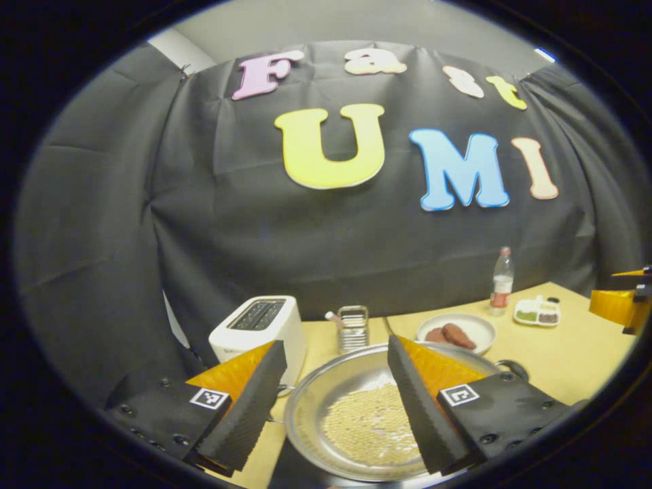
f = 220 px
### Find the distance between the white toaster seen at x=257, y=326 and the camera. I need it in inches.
roughly 14.3in

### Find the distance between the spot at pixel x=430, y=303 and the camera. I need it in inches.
roughly 26.5in

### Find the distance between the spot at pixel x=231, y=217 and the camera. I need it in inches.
roughly 25.1in

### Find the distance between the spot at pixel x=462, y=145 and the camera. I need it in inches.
roughly 23.0in

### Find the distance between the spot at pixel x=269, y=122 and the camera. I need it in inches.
roughly 24.6in

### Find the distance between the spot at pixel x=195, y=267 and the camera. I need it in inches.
roughly 25.9in

